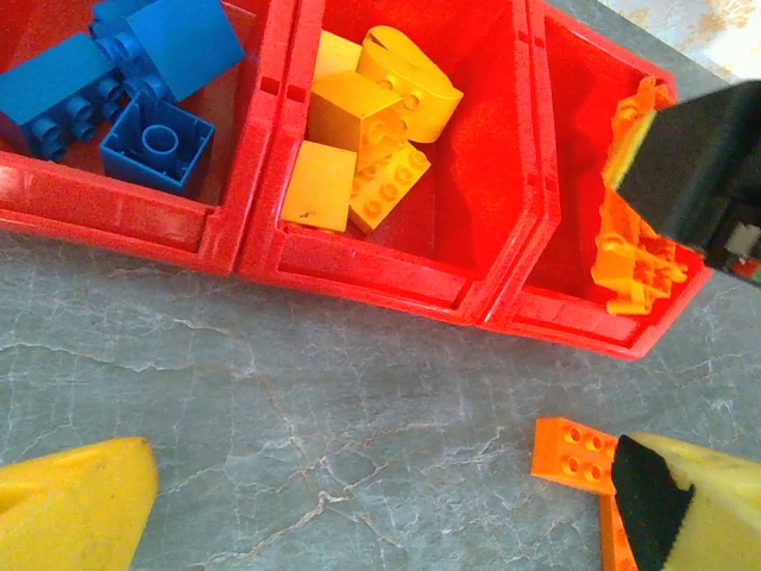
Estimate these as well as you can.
Prompt: For the yellow square-sided block at column 382, row 184 to reach the location of the red tray at column 464, row 240, what distances along the camera's left/right, up/down and forward/back are needed? Measure in mm. No need to be exact. Positive means right and down and forward. Answer in JSON.
Response: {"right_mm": 43, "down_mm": 32, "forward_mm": -11}

Prompt: Is the yellow square-sided block at column 382, row 184 less wide than 60 mm? Answer in JSON.
Response: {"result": true}

Prompt: The yellow brick at column 354, row 118 stays where it is. Does the red tray at column 464, row 240 need to move up or down in the image to get there? Answer in JSON.
Response: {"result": "up"}

